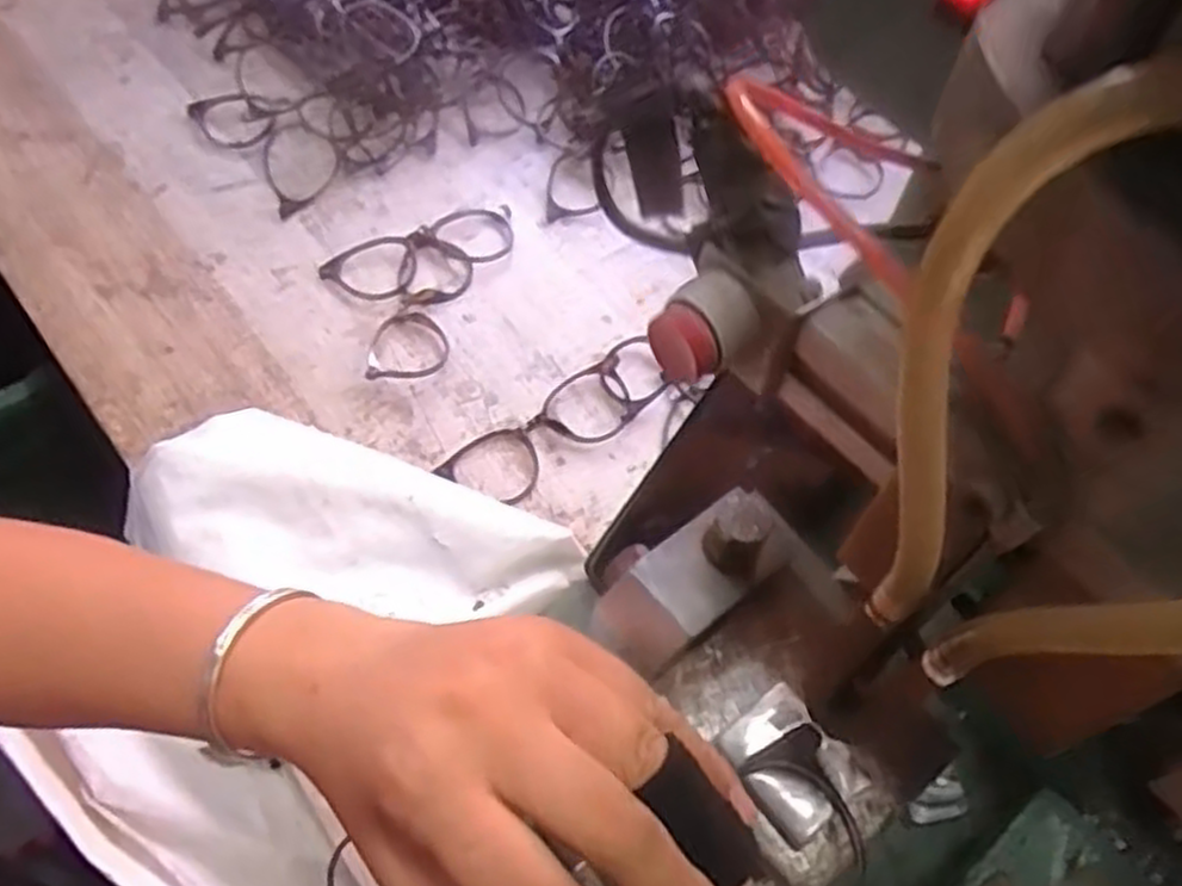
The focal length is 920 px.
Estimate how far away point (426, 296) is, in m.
0.615
